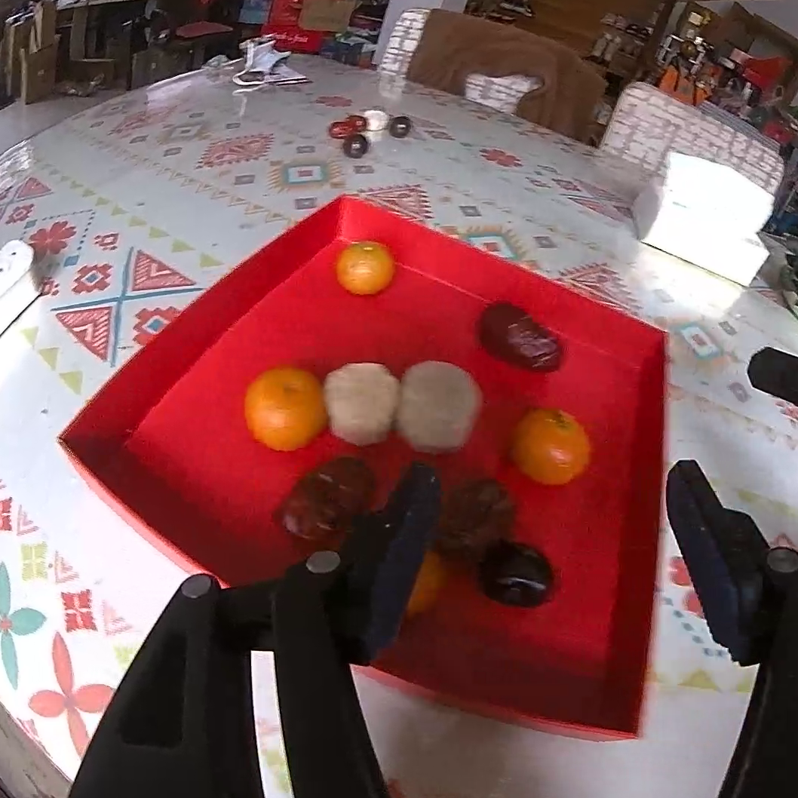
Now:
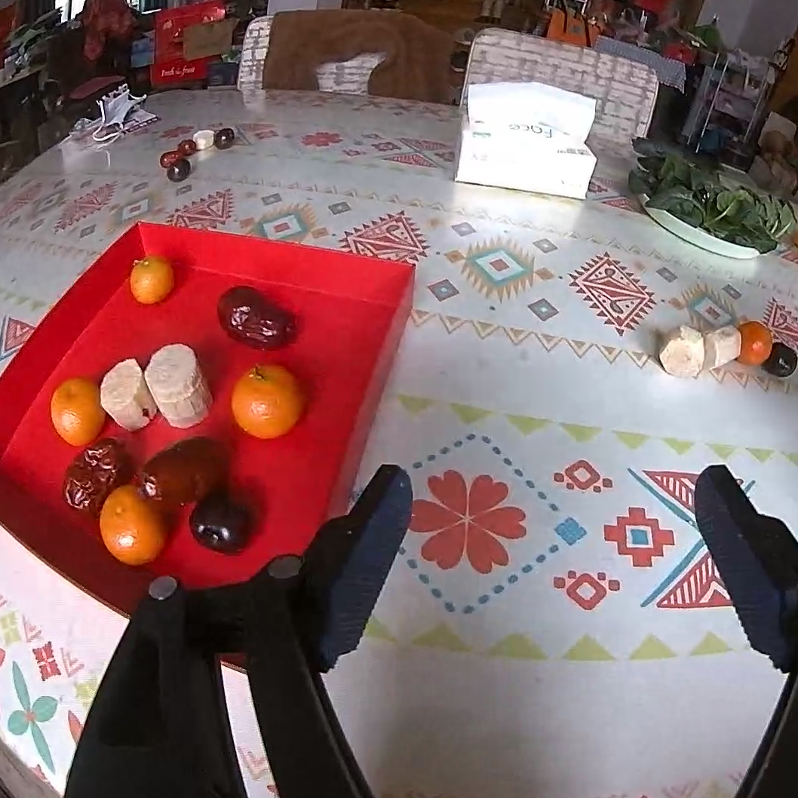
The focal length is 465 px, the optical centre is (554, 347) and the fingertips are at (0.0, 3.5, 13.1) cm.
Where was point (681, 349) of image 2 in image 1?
out of view
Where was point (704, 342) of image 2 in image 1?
out of view
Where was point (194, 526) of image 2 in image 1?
[492, 575]
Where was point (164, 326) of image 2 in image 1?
[383, 326]
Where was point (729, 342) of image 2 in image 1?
out of view
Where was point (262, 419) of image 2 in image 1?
[559, 467]
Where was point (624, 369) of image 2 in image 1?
out of view
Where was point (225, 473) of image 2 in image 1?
[511, 518]
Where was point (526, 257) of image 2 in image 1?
[717, 337]
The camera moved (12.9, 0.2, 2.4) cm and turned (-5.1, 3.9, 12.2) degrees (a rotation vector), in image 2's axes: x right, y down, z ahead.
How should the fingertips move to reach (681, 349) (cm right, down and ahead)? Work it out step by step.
Match in image 1: out of view, so can't triangulate
Estimated depth ≈ 29.2 cm
Right of the camera ≈ 8.2 cm
Down from the camera ≈ 0.1 cm
Offset = (right, down, depth) − fingertips = (8.2, 0.1, 29.2) − (0.0, 3.5, 13.1) = (8.2, -3.4, 16.1) cm
Between the fingers? no
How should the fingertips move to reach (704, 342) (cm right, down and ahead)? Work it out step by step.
Match in image 1: out of view, so can't triangulate
Estimated depth ≈ 30.3 cm
Right of the camera ≈ 10.2 cm
Down from the camera ≈ -0.3 cm
Offset = (right, down, depth) − fingertips = (10.2, -0.3, 30.3) − (0.0, 3.5, 13.1) = (10.2, -3.8, 17.2) cm
Between the fingers? no
